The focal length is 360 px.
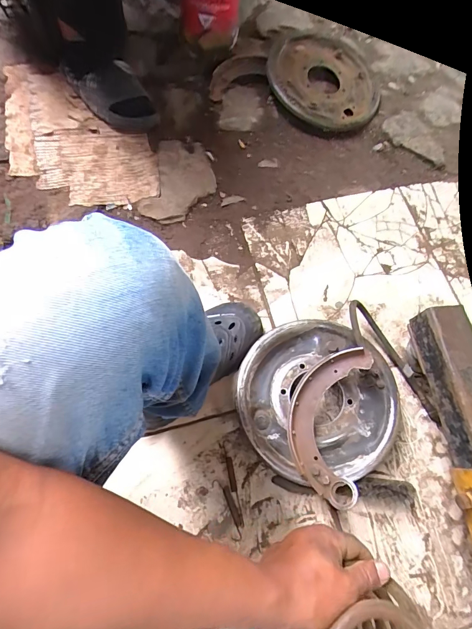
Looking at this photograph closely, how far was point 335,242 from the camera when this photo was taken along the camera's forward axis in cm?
76.3

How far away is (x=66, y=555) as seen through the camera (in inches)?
7.89

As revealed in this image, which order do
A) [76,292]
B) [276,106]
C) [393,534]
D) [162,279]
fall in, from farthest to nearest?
[276,106]
[393,534]
[162,279]
[76,292]

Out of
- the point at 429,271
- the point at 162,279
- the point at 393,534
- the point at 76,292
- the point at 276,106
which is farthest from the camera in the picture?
the point at 276,106

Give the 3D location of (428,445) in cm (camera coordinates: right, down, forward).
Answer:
(34.1, 23.2, 63.2)

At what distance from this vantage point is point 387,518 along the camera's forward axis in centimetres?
58.2

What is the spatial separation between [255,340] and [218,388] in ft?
0.359

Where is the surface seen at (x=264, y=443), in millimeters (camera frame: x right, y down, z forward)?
(47, 210, 580)

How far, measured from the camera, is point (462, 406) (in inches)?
19.65

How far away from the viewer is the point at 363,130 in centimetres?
86.2

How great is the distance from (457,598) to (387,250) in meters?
0.617

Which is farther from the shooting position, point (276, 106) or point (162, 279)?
point (276, 106)

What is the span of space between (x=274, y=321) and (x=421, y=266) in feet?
1.133

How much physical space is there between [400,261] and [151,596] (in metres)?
0.730

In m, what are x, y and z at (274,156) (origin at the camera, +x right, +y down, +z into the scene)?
(0.089, -0.362, 0.819)

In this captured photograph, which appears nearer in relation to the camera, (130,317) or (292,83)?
(130,317)

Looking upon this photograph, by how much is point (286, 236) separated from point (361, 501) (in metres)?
0.515

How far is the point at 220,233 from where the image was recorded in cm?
76.6

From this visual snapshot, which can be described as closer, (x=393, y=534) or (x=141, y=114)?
(x=393, y=534)

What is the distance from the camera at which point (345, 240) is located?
76.5 cm

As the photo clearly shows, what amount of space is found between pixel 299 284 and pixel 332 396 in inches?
8.88

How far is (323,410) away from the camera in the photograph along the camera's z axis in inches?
25.29

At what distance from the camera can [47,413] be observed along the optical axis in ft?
0.649
